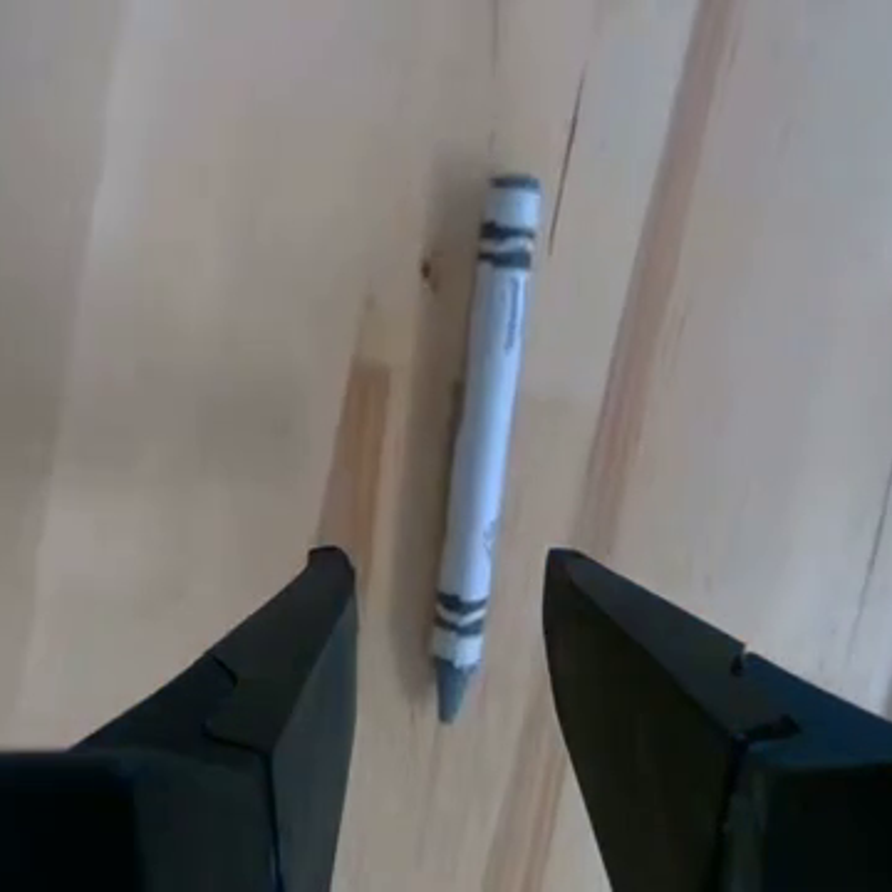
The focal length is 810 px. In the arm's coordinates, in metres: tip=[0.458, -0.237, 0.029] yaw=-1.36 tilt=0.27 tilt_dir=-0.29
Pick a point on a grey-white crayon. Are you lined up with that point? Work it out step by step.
Grey-white crayon: pixel (479, 469)
Going straight down, the gripper lands at: (424, 534)
Offset right in the picture ~ 0.008 m
Offset up in the picture ~ 0.012 m
Picture right, in the arm's axes = (cos(yaw), sin(yaw)) = (cos(-1.36), sin(-1.36)) = (0.209, -0.978)
Picture up, in the arm's axes = (-sin(yaw), cos(yaw)) = (0.978, 0.209)
Move = offset right * picture right + offset up * picture up = 0.008 * (0.209, -0.978) + 0.012 * (0.978, 0.209) = (0.013, -0.005) m
Goal = tip + move = (0.458, -0.237) + (0.013, -0.005) = (0.471, -0.242) m
Distance to move = sqrt(0.013**2 + (-0.005)**2) = 0.014 m
Lined up (within 0.02 m)? 0.014 < 0.02, so yes
